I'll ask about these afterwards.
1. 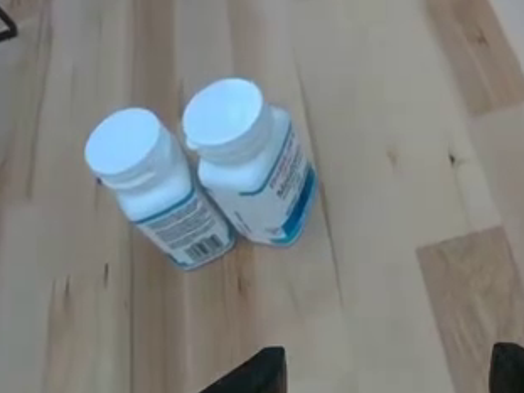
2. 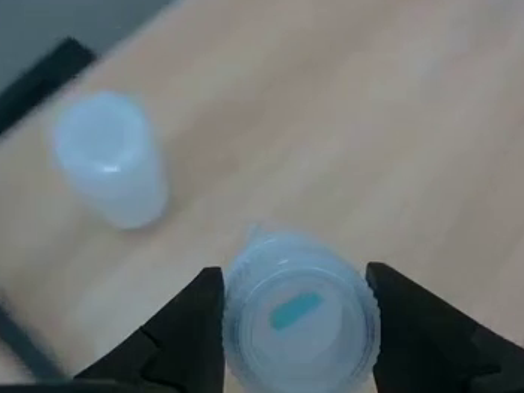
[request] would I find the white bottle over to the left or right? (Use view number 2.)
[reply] Left.
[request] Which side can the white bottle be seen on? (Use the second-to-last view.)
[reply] Left.
